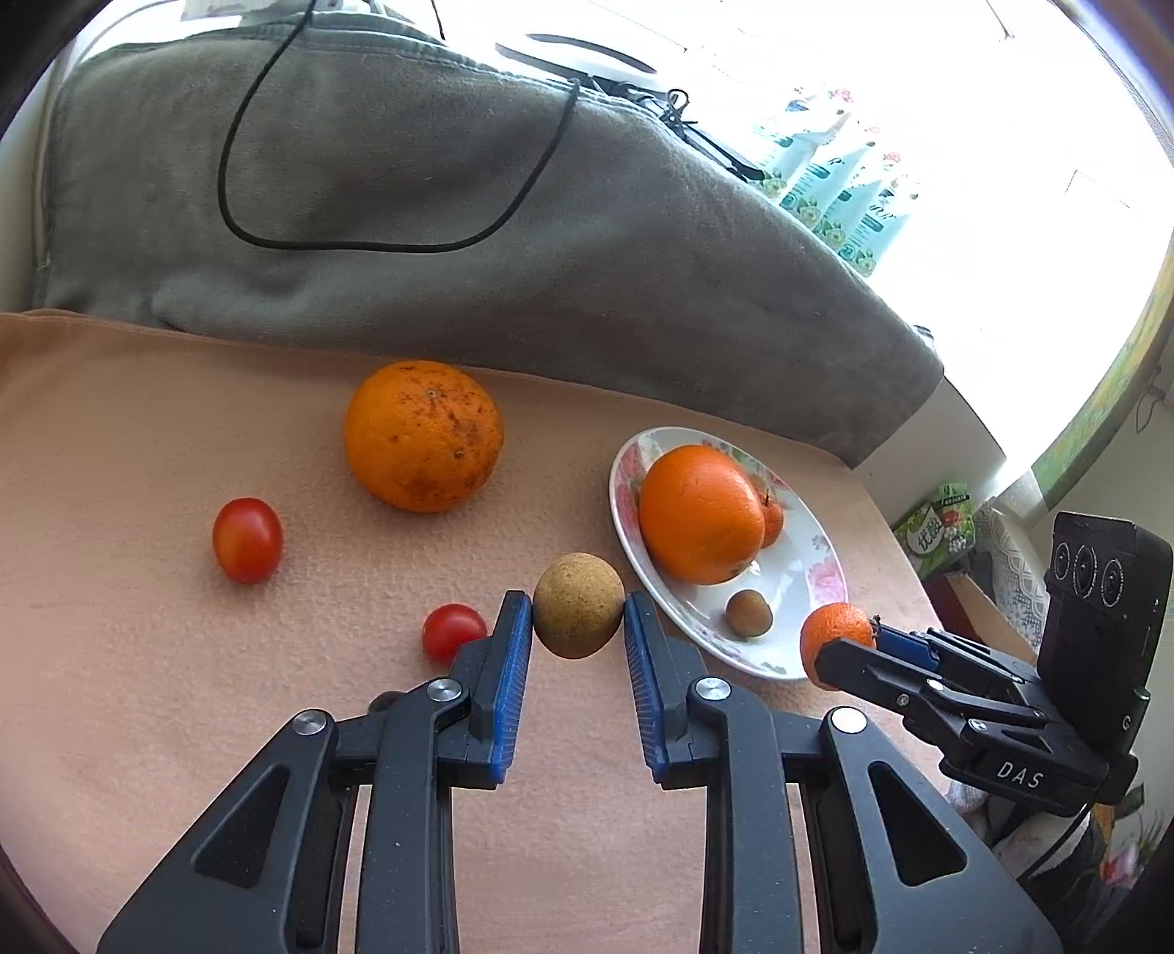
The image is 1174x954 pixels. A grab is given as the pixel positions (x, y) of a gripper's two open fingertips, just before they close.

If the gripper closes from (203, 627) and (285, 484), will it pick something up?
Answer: Yes

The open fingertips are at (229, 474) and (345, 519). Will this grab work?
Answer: No

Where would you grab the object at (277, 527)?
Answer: [[195, 570], [306, 533]]

